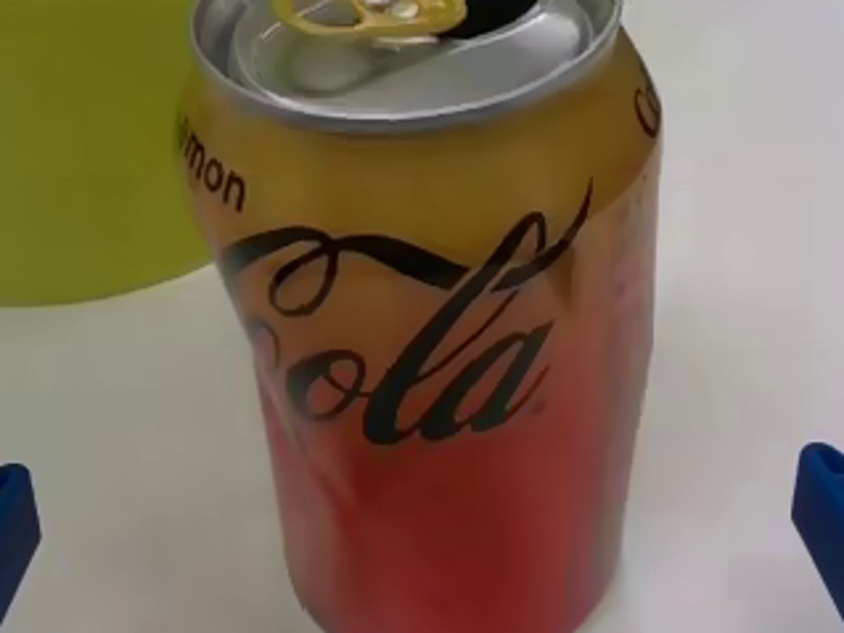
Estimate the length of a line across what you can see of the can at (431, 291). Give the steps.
Real size ≈ 5.4 cm
Opposite edges: (247, 341), (654, 232)
Apparent size = √((654 − 247)² + (341 − 232)²) = 421 px
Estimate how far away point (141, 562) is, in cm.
20.4
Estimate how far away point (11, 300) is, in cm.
26.5
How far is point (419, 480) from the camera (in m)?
0.137
